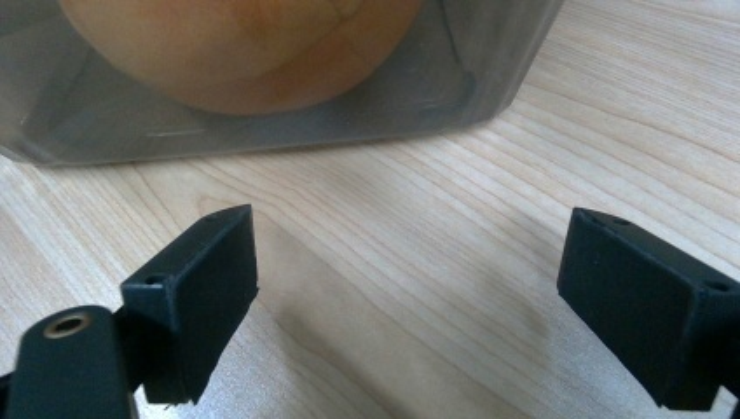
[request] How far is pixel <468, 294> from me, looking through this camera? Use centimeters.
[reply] 11.1cm
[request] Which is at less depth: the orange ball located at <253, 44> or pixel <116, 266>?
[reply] the orange ball located at <253, 44>
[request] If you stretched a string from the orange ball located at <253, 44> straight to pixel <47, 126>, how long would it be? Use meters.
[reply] 0.075m
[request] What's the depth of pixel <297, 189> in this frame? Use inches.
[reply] 5.2in
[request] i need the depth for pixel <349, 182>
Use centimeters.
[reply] 13.3cm
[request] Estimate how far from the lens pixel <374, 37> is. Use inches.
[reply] 3.8in
